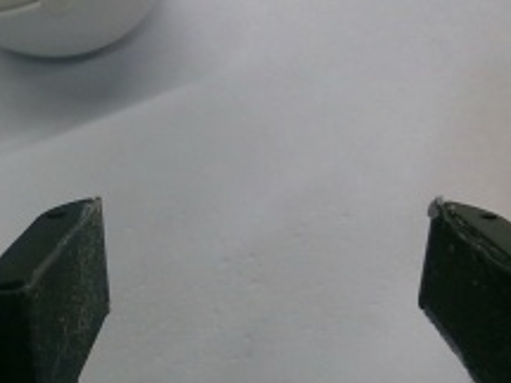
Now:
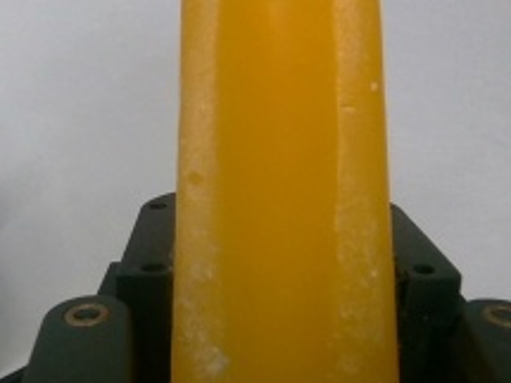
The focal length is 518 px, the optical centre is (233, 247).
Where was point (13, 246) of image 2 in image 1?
[198, 4]
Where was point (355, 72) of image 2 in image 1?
out of view
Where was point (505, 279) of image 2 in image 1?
out of view
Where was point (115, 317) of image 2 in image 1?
on the gripper
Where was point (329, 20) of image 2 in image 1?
out of view
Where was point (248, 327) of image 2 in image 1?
out of view
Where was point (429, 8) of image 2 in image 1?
out of view
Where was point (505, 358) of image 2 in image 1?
on the gripper
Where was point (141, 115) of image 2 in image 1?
out of view
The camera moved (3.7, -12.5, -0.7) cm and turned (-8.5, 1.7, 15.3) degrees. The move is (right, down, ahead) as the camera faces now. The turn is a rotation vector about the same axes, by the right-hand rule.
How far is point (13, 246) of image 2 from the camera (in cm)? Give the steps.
Same point in image 1: (198, 4)
Lens distortion: small
With the camera's turn undone = (198, 4) rotated by (8.5, -1.7, -15.3) degrees = (100, -76)
Disparity in y = -76 - 246 = -322 px
Pixels from centre = -76 - 247 = -323 px
Depth = (focal length * move down - pixels from centre * move ahead) / disparity = (518 * (-12.5) - (-323) * (-0.7)) / (-322) = (-6475 - 226.1) / (-322) = -6701.1 / (-322) = 20.8 cm
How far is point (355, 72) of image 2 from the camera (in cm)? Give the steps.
Same point in image 1: out of view, so can't triangulate
Estimated depth ≈ 7.9 cm
